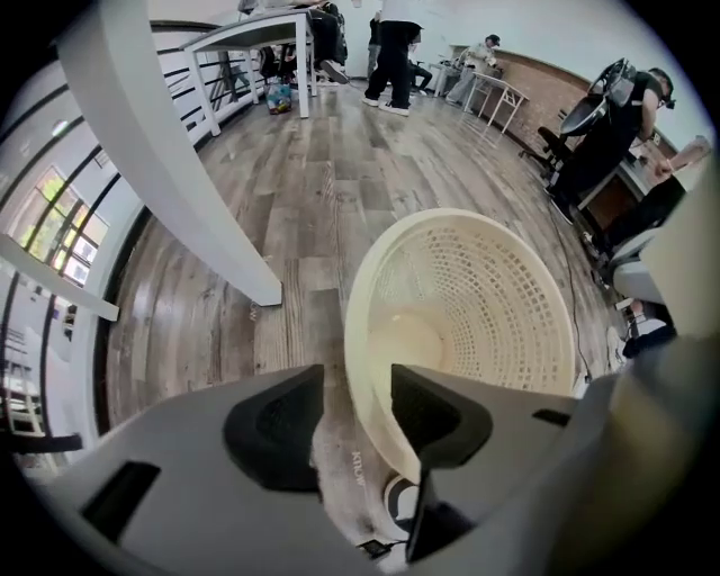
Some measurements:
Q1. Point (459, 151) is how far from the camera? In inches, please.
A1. around 33.1 in

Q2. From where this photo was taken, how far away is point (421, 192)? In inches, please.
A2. around 22.6 in

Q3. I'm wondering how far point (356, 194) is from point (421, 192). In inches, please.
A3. around 9.9 in

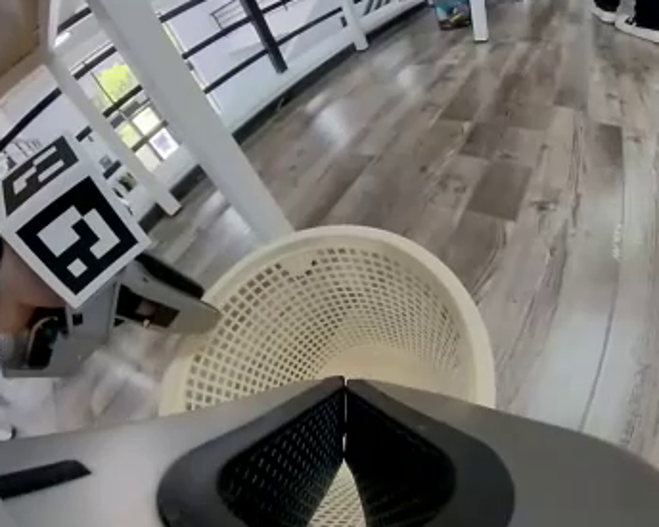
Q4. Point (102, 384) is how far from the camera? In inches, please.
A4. around 25.1 in

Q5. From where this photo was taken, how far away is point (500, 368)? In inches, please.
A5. around 14.3 in

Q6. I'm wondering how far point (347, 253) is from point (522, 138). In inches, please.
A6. around 24.5 in

